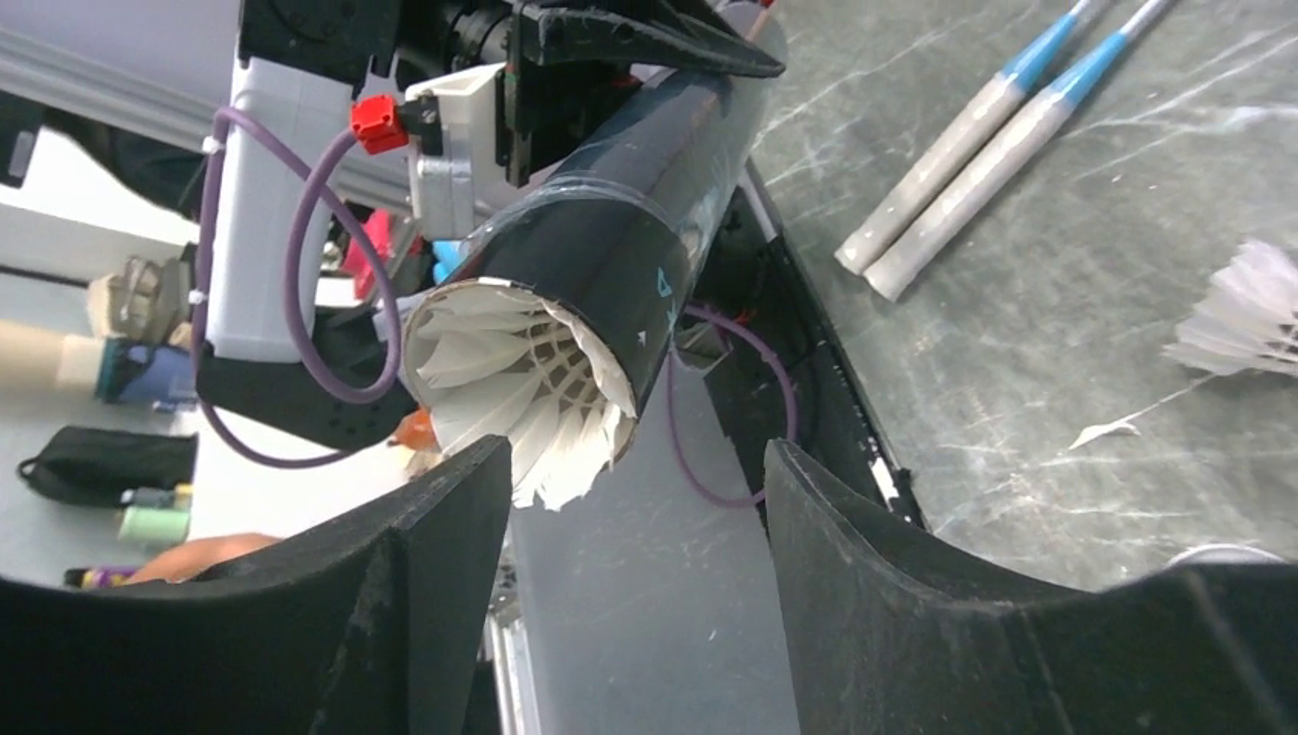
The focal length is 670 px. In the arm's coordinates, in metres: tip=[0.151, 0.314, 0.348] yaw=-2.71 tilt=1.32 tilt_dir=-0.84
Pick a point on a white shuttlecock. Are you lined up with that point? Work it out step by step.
White shuttlecock: pixel (1237, 336)
Spot straight below the gripper: (1121, 527)
Gap right in the image ≈ 0.074 m
Gap up in the image ≈ 0.078 m
Image right, in the arm's axes = (cos(yaw), sin(yaw)) = (cos(-2.71), sin(-2.71)) = (-0.908, -0.418)
Image up, in the arm's axes = (-sin(yaw), cos(yaw)) = (0.418, -0.908)
Move = gap right × image right + gap up × image up = 0.074 × (-0.908, -0.418) + 0.078 × (0.418, -0.908) = (-0.035, -0.102) m
New position = tip + move = (0.151, 0.314) + (-0.035, -0.102) = (0.116, 0.212) m
Distance to move = √((-0.035)² + (-0.102)²) = 0.108 m
Lined up (within 0.02 m)? 0.108 ≥ 0.02, so no
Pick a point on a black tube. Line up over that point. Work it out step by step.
Black tube: pixel (597, 244)
Spot straight below the gripper: (1121, 527)
Gap right in the image ≈ -0.016 m
Gap up in the image ≈ 0.057 m
Image right, in the arm's axes = (cos(yaw), sin(yaw)) = (cos(-2.71), sin(-2.71)) = (-0.908, -0.418)
Image up, in the arm's axes = (-sin(yaw), cos(yaw)) = (0.418, -0.908)
Move = gap right × image right + gap up × image up = -0.016 × (-0.908, -0.418) + 0.057 × (0.418, -0.908) = (0.038, -0.045) m
New position = tip + move = (0.151, 0.314) + (0.038, -0.045) = (0.189, 0.269) m
Distance to move = √(0.038² + (-0.045)²) = 0.059 m
Already lined up (within 0.02 m)? 0.059 ≥ 0.02, so no
